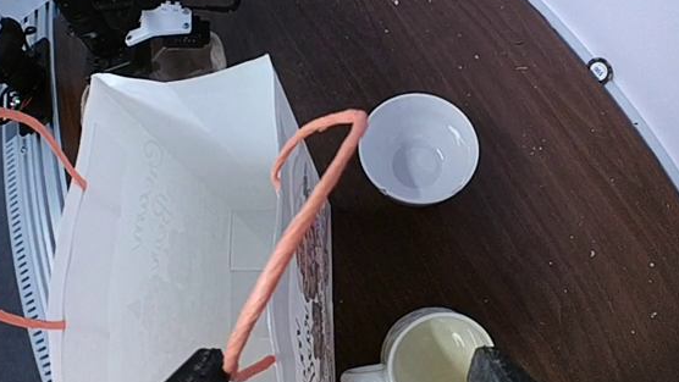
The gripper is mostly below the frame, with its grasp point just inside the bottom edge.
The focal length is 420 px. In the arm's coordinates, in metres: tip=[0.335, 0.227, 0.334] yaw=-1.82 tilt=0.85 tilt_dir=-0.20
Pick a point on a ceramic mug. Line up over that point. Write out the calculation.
Ceramic mug: pixel (428, 350)
Where the gripper would land: (368, 344)
Offset right in the image ≈ 0.051 m
Offset up in the image ≈ -0.008 m
Image right, in the arm's axes = (cos(yaw), sin(yaw)) = (cos(-1.82), sin(-1.82)) = (-0.247, -0.969)
Image up, in the arm's axes = (-sin(yaw), cos(yaw)) = (0.969, -0.247)
Move = offset right × image right + offset up × image up = 0.051 × (-0.247, -0.969) + (-0.008) × (0.969, -0.247) = (-0.020, -0.047) m
Target = tip + move = (0.335, 0.227) + (-0.020, -0.047) = (0.315, 0.180) m
Length of the move = √((-0.020)² + (-0.047)²) = 0.051 m
Lined up to begin with (within 0.02 m)? 0.051 ≥ 0.02, so no
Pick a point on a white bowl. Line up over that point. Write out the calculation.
White bowl: pixel (420, 143)
Where the gripper would land: (368, 344)
Offset right in the image ≈ 0.065 m
Offset up in the image ≈ 0.208 m
Image right, in the arm's axes = (cos(yaw), sin(yaw)) = (cos(-1.82), sin(-1.82)) = (-0.247, -0.969)
Image up, in the arm's axes = (-sin(yaw), cos(yaw)) = (0.969, -0.247)
Move = offset right × image right + offset up × image up = 0.065 × (-0.247, -0.969) + 0.208 × (0.969, -0.247) = (0.185, -0.114) m
Target = tip + move = (0.335, 0.227) + (0.185, -0.114) = (0.520, 0.113) m
Length of the move = √(0.185² + (-0.114)²) = 0.217 m
Lined up to begin with (within 0.02 m)? 0.217 ≥ 0.02, so no
